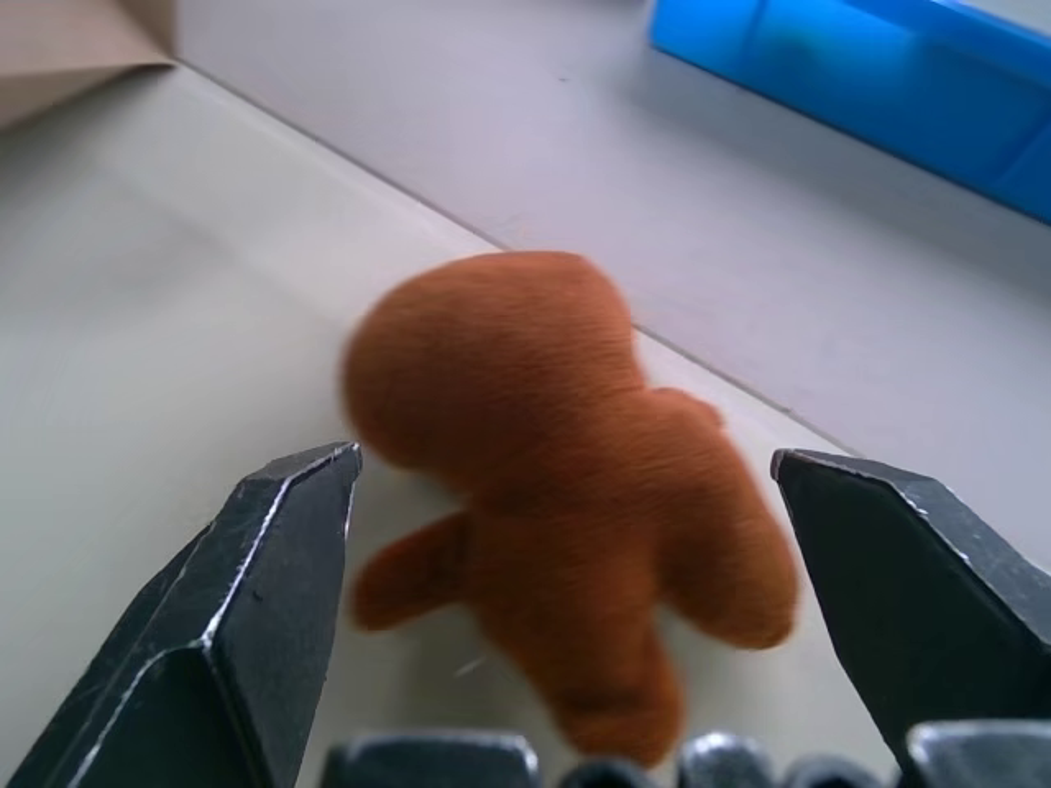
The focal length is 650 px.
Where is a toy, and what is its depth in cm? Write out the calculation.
Location: (559, 476)
Edges: (359, 327), (657, 626)
Apparent size = sqrt((657 - 359)**2 + (626 - 327)**2) = 422 px
Actual size ~ 8.1 cm
Distance from the camera = focal length * actual size / apparent size = 650 * 8.1 / 422 = 12.5 cm
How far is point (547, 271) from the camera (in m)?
0.13
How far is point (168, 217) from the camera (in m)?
0.19
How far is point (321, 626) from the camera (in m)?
0.08
